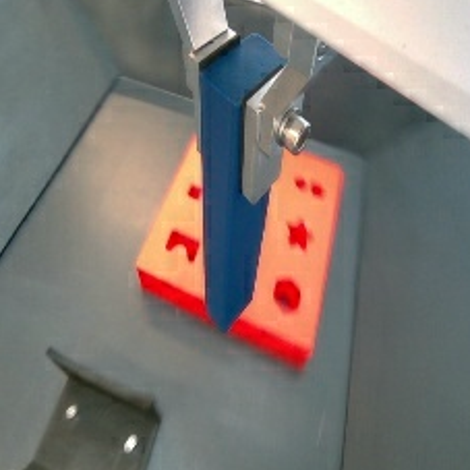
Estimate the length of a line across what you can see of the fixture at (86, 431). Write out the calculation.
Physical span ≈ 11.8 cm
Edges: (50, 422), (150, 449)
Apparent span = √((150 − 50)² + (449 − 422)²) = 104 px
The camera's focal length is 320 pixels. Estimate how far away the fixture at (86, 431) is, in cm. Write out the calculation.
Distance from the camera = focal length × physical span ÷ apparent span = 320 × 11.8 ÷ 104 = 36.3 cm
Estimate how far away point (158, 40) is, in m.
0.59
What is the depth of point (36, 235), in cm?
48.0
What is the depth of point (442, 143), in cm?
46.5
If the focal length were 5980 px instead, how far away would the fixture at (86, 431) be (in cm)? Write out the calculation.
Distance from the camera = focal length × physical span ÷ apparent span = 5980 × 11.8 ÷ 104 = 678.5 cm
